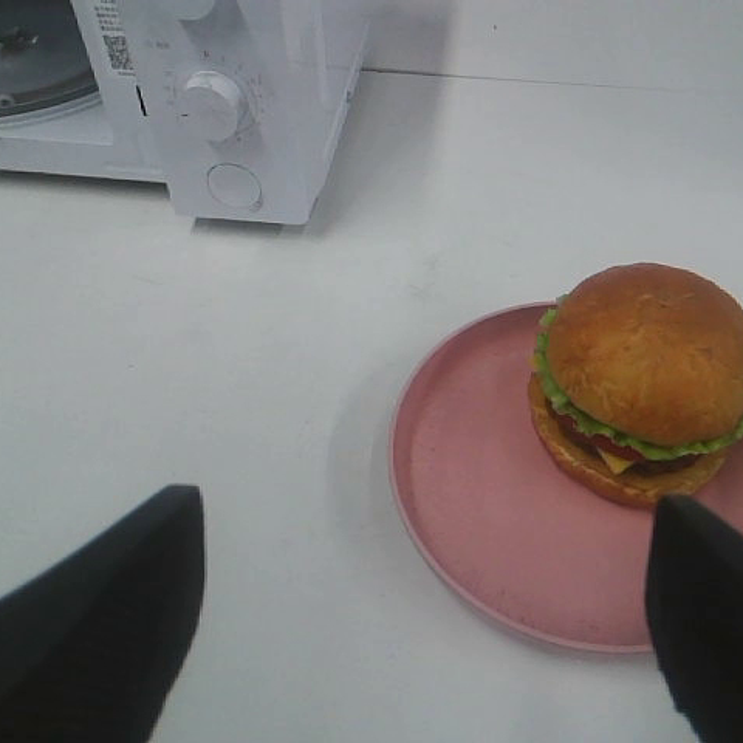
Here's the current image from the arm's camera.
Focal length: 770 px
Q: Need the left-right offset of the burger @ (647, 383) wrt the fingertips.
A: 9.4 cm right
Q: Relative to the gripper, how far over to the left or right is the pink plate @ (482, 513)?
A: 2.8 cm right
Q: Moving forward 40 cm along where it's aimed, does the hand stay short of the pink plate @ (482, 513)?
A: no
Q: Along the tool's pointing axis, how far past the tip is the burger @ (647, 383)?
A: 19.8 cm
